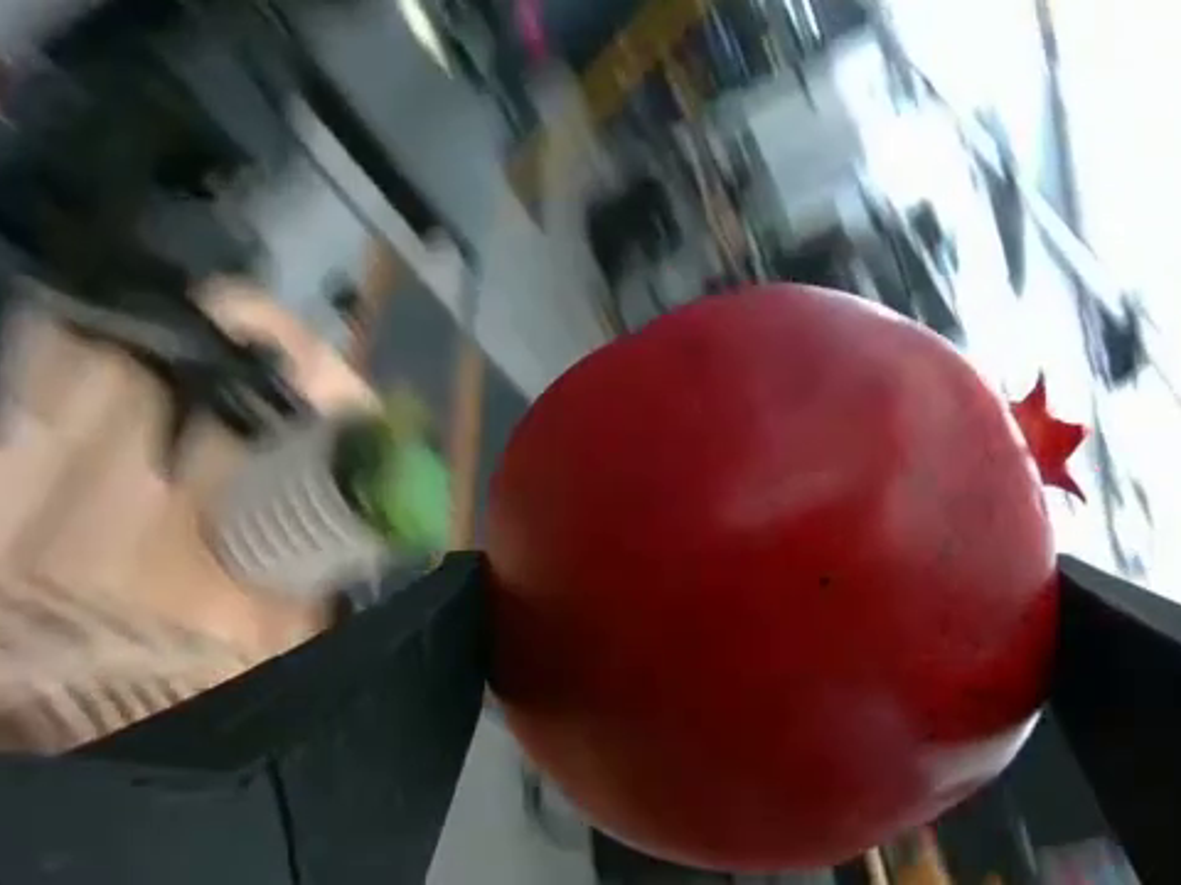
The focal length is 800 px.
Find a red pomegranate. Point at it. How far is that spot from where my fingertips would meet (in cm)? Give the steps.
Where the fingertips would meet: pixel (773, 585), depth ≈ 10.9 cm
Red pomegranate: pixel (768, 529), depth ≈ 8.2 cm
Forward = object depth - fingertip depth = 8.2 - 10.9 = -2.7 cm
Right of the fingertips ≈ -0.3 cm
Down from the fingertips ≈ -1.0 cm
Distance = √(forward² + right² + down²) = √((-2.7)² + (-0.3)² + (-1.0)²) = 2.9 cm
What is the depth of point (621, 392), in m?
0.09
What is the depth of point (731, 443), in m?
0.08
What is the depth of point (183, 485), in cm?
62.7
